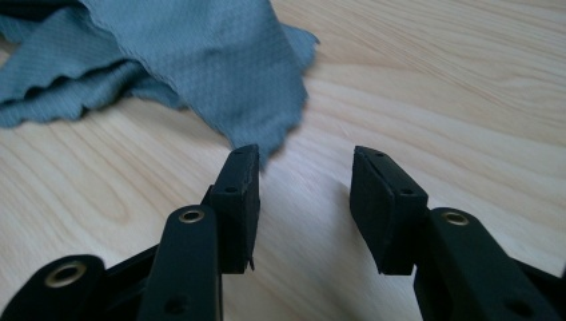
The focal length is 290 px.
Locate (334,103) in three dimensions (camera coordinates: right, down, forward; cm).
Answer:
(2.4, -2.6, 13.3)

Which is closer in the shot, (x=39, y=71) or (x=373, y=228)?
(x=373, y=228)

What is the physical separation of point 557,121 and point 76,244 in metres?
0.203

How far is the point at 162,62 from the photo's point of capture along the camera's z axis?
10.8 cm

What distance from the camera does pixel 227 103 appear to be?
0.382ft

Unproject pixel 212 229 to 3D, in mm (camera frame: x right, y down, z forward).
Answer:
(-15, 15, 64)

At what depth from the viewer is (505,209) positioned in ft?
0.356

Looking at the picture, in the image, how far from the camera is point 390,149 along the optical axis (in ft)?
0.398

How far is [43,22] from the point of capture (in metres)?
0.142

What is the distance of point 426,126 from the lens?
0.417 feet

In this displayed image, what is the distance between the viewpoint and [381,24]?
16.0 cm

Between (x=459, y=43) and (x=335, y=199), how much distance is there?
115 millimetres

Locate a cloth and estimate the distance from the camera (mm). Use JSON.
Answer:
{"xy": [200, 54], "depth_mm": 109}

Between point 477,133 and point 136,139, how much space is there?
147mm

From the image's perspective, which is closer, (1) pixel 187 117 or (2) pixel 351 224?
(2) pixel 351 224

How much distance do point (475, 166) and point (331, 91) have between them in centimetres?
6.8

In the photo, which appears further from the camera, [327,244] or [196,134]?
[196,134]

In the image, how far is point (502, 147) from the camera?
0.400 ft
